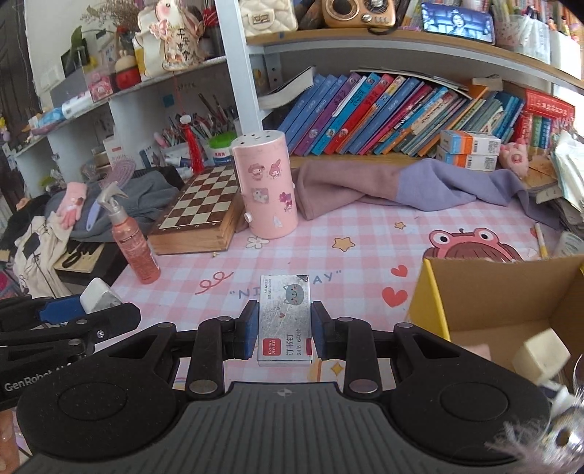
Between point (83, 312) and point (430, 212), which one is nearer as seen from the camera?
point (83, 312)

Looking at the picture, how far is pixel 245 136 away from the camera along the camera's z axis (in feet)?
1.312

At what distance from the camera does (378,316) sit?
305mm

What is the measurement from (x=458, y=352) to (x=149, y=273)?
425 mm

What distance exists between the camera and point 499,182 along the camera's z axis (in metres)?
0.445

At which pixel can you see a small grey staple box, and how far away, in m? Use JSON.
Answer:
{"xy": [285, 317], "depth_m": 0.133}

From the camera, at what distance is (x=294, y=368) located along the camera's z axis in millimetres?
269

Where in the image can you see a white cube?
(542, 356)

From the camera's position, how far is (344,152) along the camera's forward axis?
597mm

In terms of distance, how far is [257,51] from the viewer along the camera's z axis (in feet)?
1.527

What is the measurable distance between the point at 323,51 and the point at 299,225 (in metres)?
0.485

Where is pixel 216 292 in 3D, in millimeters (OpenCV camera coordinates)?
(-93, 70, 372)

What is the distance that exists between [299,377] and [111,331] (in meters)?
0.196

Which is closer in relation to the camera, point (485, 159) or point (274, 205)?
point (274, 205)

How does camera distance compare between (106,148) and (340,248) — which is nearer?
(340,248)

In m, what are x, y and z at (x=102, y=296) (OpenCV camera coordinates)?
(-0.123, 0.037, 0.154)

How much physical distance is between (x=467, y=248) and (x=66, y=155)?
124.1cm

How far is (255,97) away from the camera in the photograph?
1.568 feet

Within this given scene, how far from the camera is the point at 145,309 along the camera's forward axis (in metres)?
0.361

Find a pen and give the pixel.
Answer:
(540, 239)

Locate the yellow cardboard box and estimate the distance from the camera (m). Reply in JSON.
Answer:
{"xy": [485, 292], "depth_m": 0.213}
